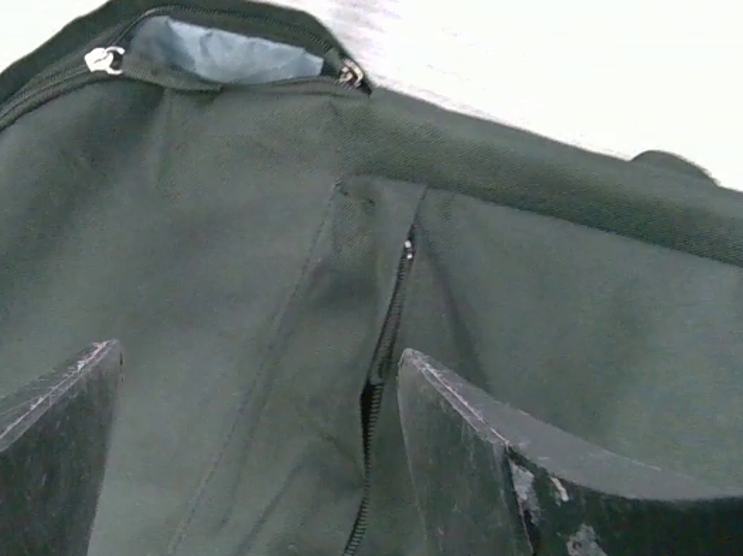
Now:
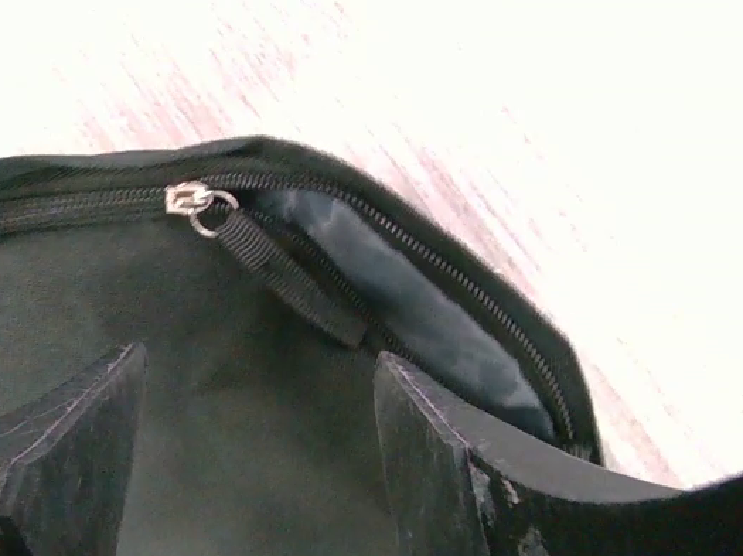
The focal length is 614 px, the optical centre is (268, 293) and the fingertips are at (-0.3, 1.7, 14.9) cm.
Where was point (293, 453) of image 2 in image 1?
[263, 185]
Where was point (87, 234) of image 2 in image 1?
[57, 101]
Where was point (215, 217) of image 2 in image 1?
[117, 62]
